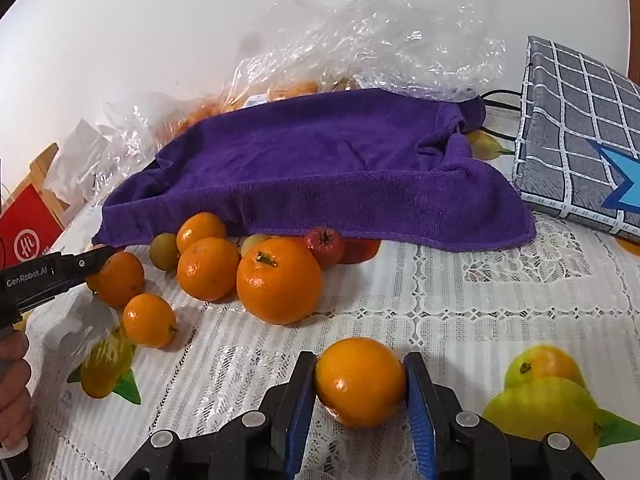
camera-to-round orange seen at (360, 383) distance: 98 millimetres
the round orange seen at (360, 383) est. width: 30 millimetres
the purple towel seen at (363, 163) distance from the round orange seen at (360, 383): 187 millimetres
